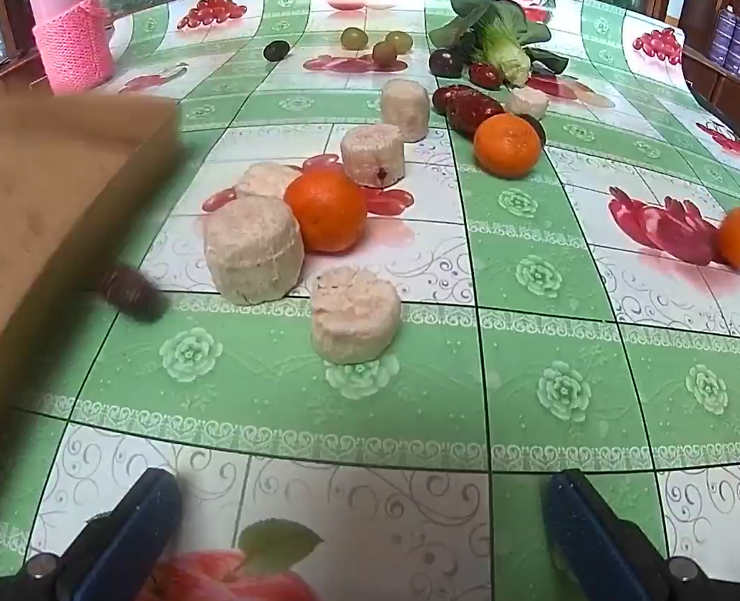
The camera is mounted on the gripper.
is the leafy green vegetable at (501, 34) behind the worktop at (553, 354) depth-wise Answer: yes
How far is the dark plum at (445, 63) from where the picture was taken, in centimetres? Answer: around 30.7cm
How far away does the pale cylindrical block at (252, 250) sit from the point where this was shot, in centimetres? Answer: around 13.4cm
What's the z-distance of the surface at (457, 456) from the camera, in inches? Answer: around 4.5in
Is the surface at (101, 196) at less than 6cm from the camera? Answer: no
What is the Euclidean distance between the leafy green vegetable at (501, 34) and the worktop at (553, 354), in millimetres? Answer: around 295mm
